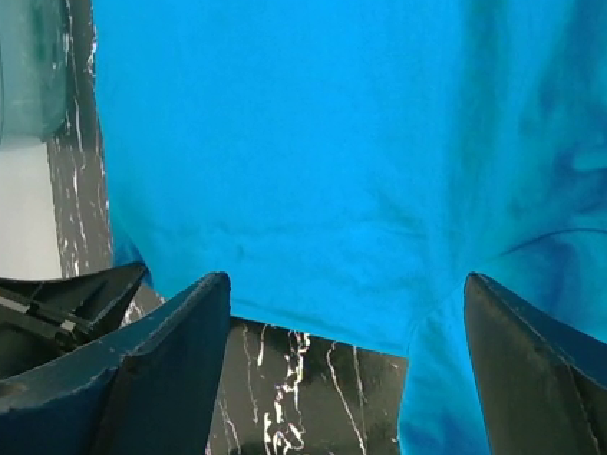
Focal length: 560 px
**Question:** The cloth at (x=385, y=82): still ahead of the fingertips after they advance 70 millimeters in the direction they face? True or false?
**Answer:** True.

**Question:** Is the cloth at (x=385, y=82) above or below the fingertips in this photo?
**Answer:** In the photo, the cloth at (x=385, y=82) is above the fingertips.

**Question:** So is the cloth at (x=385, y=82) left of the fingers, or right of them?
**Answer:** Pretty sure it's right.

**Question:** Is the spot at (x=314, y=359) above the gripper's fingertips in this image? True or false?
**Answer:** False.

